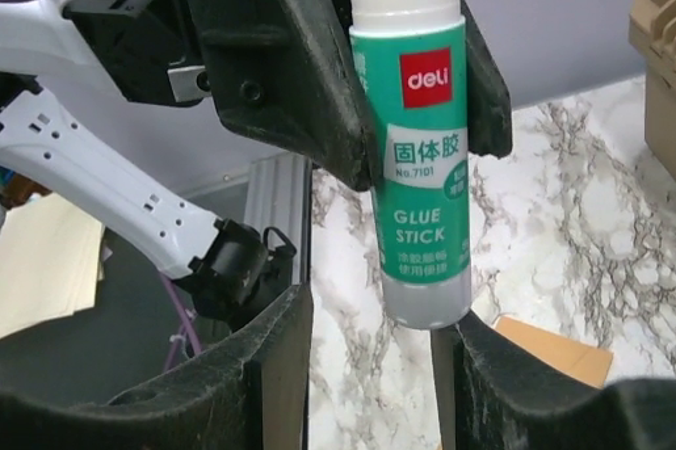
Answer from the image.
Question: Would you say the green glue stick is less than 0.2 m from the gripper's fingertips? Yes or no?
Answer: yes

